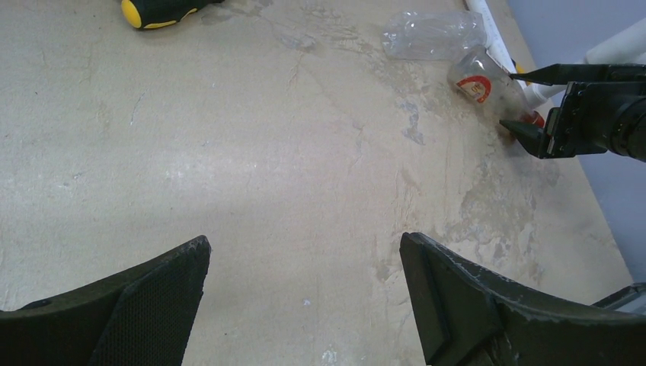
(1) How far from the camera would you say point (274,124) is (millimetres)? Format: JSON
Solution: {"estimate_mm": 307}
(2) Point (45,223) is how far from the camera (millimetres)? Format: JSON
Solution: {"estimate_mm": 208}
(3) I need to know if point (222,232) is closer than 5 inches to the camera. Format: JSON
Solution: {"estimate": false}
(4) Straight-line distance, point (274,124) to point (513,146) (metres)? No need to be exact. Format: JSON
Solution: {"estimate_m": 0.36}
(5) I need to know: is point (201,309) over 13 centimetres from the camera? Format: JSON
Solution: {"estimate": true}
